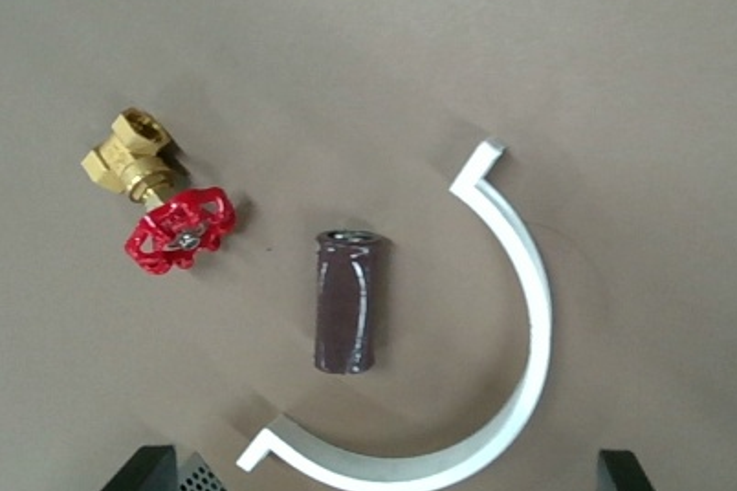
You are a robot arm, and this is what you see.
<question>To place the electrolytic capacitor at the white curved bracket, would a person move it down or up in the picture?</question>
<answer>down</answer>
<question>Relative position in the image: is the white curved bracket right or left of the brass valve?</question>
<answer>right</answer>
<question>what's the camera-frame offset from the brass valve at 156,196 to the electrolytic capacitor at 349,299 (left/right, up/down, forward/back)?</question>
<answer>8.9 centimetres right, 4.6 centimetres down and 0.7 centimetres back</answer>
